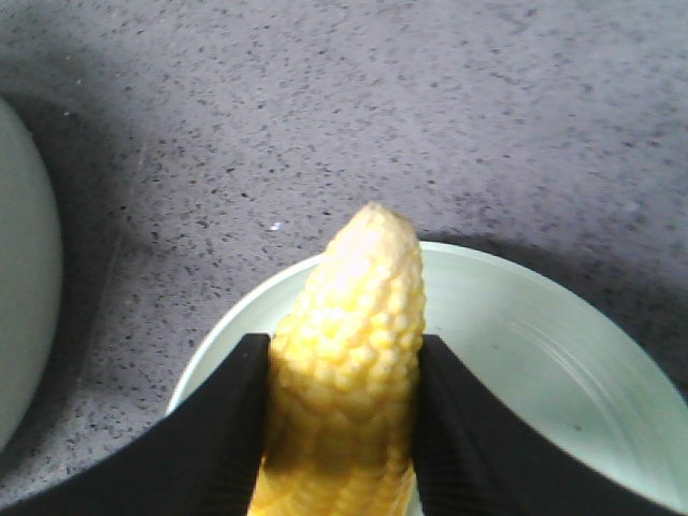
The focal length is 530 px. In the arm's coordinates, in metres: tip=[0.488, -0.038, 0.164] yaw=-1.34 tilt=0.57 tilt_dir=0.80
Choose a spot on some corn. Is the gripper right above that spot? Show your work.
Corn: at (342, 381)
Where the gripper would land: (343, 374)
Offset right in the image ≈ 0.007 m
Offset up in the image ≈ 0.002 m
Image right, in the arm's axes = (cos(yaw), sin(yaw)) = (cos(-1.34), sin(-1.34)) = (0.229, -0.973)
Image up, in the arm's axes = (-sin(yaw), cos(yaw)) = (0.973, 0.229)
Move = offset right × image right + offset up × image up = 0.007 × (0.229, -0.973) + 0.002 × (0.973, 0.229) = (0.004, -0.006) m
Target = tip + move = (0.488, -0.038) + (0.004, -0.006) = (0.492, -0.044) m
Length of the move = √(0.004² + (-0.006)²) = 0.007 m
Lined up (within 0.02 m)? 0.007 < 0.02, so yes
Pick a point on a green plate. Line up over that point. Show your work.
Green plate: at (548, 354)
Where the gripper would land: (343, 374)
Offset right in the image ≈ 0.048 m
Offset up in the image ≈ 0.000 m
Image right, in the arm's axes = (cos(yaw), sin(yaw)) = (cos(-1.34), sin(-1.34)) = (0.229, -0.973)
Image up, in the arm's axes = (-sin(yaw), cos(yaw)) = (0.973, 0.229)
Move = offset right × image right + offset up × image up = 0.048 × (0.229, -0.973) + 0.000 × (0.973, 0.229) = (0.011, -0.047) m
Target = tip + move = (0.488, -0.038) + (0.011, -0.047) = (0.499, -0.085) m
Length of the move = √(0.011² + (-0.047)²) = 0.048 m
Lined up before moving (within 0.02 m)? 0.048 ≥ 0.02, so no
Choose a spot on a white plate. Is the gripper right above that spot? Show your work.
White plate: at (29, 226)
Where the gripper would land: (343, 374)
Offset right in the image ≈ -0.159 m
Offset up in the image ≈ 0.046 m
Image right, in the arm's axes = (cos(yaw), sin(yaw)) = (cos(-1.34), sin(-1.34)) = (0.229, -0.973)
Image up, in the arm's axes = (-sin(yaw), cos(yaw)) = (0.973, 0.229)
Move = offset right × image right + offset up × image up = -0.159 × (0.229, -0.973) + 0.046 × (0.973, 0.229) = (0.008, 0.165) m
Target = tip + move = (0.488, -0.038) + (0.008, 0.165) = (0.496, 0.127) m
Length of the move = √(0.008² + 0.165²) = 0.165 m
Lined up (within 0.02 m)? 0.165 ≥ 0.02, so no
